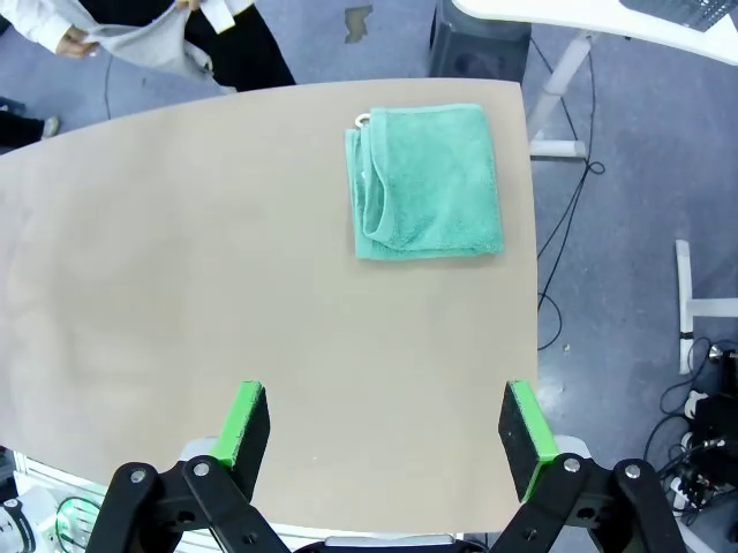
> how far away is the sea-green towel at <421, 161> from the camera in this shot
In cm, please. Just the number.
47.7
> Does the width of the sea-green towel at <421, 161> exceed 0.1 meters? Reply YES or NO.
YES
